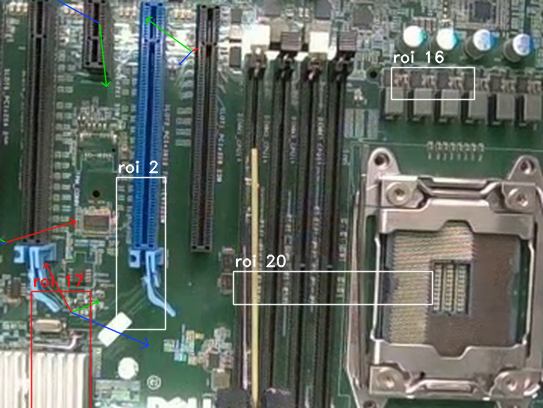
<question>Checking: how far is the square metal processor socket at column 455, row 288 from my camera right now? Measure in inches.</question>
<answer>9.2 inches.</answer>
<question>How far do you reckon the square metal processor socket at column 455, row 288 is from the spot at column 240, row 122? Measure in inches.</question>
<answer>4.1 inches.</answer>
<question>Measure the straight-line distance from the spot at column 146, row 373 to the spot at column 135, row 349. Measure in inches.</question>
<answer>0.4 inches.</answer>
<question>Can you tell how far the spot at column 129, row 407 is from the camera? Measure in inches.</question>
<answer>8.7 inches.</answer>
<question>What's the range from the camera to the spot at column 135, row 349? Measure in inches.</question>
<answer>8.7 inches.</answer>
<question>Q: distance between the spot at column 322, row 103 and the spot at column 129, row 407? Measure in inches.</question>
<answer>5.4 inches.</answer>
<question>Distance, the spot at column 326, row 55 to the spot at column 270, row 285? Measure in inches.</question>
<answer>3.4 inches.</answer>
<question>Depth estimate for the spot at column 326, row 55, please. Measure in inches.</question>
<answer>8.3 inches.</answer>
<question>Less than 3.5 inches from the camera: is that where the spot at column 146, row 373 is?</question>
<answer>No.</answer>
